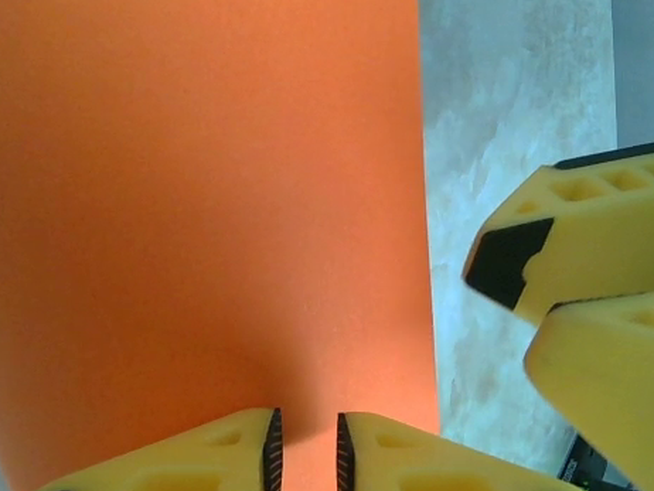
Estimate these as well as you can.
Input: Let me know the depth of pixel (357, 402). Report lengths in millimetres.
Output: 111 millimetres
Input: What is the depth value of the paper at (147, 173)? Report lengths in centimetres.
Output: 7.8 centimetres
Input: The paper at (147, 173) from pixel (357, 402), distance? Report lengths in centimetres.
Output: 6.2 centimetres
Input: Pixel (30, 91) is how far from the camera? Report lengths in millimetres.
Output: 69 millimetres
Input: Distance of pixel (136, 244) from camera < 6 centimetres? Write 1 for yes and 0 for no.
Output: 0
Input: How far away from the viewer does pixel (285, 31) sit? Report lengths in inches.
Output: 3.2 inches
